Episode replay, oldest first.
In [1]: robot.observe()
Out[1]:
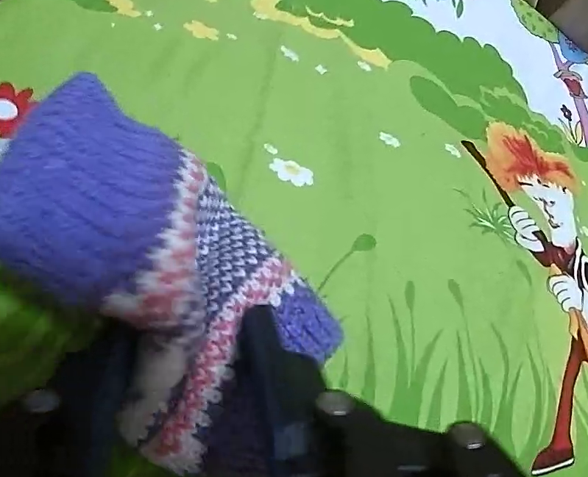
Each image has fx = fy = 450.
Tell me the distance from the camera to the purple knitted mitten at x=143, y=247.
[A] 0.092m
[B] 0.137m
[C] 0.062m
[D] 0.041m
[A] 0.092m

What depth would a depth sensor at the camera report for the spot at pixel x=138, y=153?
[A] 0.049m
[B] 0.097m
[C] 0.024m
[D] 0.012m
[B] 0.097m

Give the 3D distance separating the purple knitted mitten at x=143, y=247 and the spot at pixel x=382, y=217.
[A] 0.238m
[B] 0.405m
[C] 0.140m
[C] 0.140m

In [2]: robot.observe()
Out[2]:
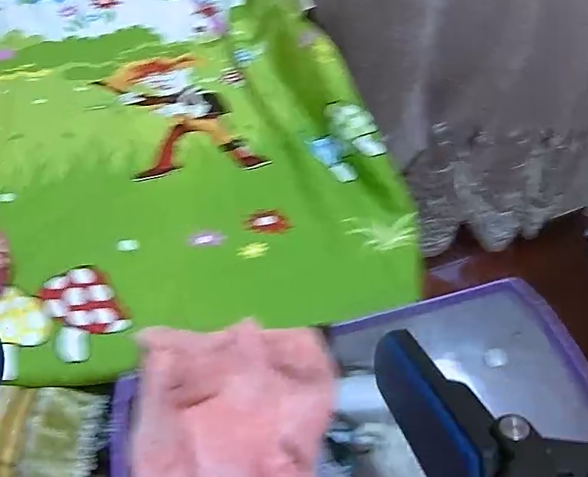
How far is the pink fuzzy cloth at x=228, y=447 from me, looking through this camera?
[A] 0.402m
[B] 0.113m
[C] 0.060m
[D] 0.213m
[D] 0.213m

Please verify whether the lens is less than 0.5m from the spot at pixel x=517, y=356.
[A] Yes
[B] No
[A] Yes

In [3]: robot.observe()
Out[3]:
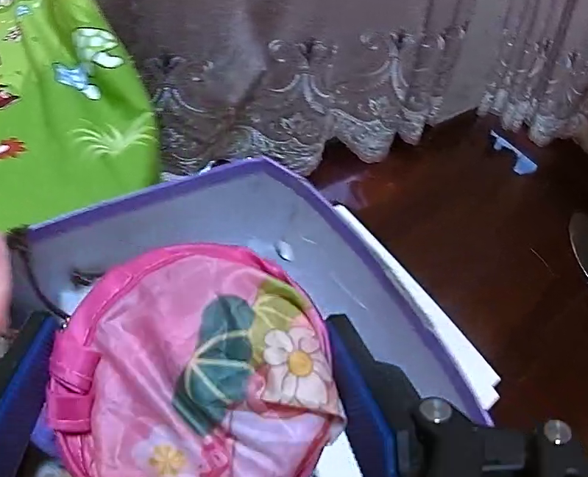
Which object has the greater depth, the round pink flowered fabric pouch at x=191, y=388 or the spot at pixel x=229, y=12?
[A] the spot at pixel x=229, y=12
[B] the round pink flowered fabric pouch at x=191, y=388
[A] the spot at pixel x=229, y=12

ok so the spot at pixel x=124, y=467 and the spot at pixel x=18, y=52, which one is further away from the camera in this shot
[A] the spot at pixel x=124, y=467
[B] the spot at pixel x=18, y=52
[B] the spot at pixel x=18, y=52

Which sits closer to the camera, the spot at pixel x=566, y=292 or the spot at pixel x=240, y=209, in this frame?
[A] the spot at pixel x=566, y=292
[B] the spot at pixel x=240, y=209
[B] the spot at pixel x=240, y=209

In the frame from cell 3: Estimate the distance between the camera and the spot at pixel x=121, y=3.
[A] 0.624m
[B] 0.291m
[A] 0.624m

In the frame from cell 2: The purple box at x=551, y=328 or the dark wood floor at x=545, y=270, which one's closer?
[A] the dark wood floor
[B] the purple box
[B] the purple box

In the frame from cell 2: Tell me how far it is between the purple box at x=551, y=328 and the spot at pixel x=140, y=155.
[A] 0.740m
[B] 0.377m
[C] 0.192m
[B] 0.377m

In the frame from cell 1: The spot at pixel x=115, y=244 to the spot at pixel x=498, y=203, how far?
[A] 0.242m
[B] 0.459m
[A] 0.242m

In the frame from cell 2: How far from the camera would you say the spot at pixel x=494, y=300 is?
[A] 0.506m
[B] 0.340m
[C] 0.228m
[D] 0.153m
[B] 0.340m

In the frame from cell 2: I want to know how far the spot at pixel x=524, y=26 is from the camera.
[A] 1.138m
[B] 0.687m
[B] 0.687m

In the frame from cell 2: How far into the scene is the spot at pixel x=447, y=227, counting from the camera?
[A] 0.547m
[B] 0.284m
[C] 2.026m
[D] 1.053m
[D] 1.053m

